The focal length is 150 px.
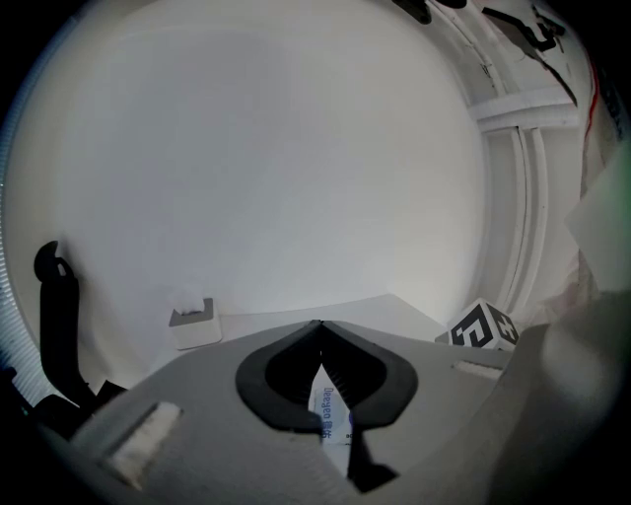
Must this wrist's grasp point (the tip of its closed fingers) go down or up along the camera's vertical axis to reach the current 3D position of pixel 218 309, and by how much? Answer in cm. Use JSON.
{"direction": "down", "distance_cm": 12.5}

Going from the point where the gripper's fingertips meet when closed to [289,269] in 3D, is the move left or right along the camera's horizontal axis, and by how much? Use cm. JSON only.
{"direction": "left", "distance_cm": 8.8}

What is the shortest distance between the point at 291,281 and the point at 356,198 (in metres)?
0.327

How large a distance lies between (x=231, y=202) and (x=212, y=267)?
0.610 ft

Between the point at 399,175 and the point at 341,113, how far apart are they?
11.60 inches

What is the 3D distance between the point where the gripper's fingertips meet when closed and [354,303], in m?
0.456

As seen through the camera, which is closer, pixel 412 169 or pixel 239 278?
pixel 239 278

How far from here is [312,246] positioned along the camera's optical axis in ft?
1.430

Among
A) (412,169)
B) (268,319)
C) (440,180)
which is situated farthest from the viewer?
(440,180)

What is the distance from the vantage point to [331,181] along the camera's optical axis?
0.410 meters

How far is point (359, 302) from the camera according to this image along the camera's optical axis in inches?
20.79

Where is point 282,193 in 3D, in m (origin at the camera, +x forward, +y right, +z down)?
(0.379, -0.091, -0.154)

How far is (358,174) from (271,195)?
274 mm

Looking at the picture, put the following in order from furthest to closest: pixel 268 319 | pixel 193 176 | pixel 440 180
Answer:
pixel 440 180
pixel 268 319
pixel 193 176

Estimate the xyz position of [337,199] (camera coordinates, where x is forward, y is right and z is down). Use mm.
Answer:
(427, 63, -153)

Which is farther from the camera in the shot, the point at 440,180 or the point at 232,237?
the point at 440,180

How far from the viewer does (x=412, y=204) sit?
1.709ft

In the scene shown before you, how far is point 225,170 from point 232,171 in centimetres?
1.9

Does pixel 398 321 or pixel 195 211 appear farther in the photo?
pixel 398 321

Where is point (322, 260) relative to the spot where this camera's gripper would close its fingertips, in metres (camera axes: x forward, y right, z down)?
(0.347, 0.012, -0.023)

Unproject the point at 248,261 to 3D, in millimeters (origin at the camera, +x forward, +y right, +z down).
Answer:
(393, -188, 30)

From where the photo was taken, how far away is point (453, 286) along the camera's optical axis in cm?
79.4

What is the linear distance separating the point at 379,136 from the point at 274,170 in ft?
1.249

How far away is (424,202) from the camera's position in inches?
21.29

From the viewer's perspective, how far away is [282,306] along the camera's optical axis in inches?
17.86

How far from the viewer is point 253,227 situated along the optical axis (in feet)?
1.236

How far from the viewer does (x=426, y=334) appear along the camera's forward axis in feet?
1.183
